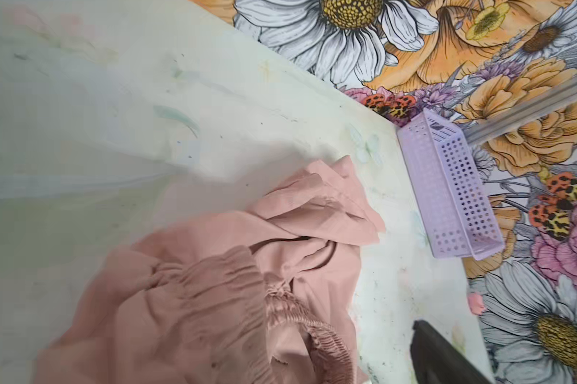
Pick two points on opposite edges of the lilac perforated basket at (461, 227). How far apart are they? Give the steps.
Physical size ≈ 31.4 cm
Edges: (423, 111), (470, 255)
Apparent size = √((470 - 423)² + (255 - 111)²) = 151 px
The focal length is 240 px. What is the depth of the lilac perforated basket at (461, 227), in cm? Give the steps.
Depth = focal length · physical size / apparent size = 240 · 31.4 / 151 = 49.9 cm
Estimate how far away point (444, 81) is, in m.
0.557
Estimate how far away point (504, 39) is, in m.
0.471
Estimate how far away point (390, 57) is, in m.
0.486
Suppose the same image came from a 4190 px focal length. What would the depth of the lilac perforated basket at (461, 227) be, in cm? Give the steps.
Depth = focal length · physical size / apparent size = 4190 · 31.4 / 151 = 871.3 cm
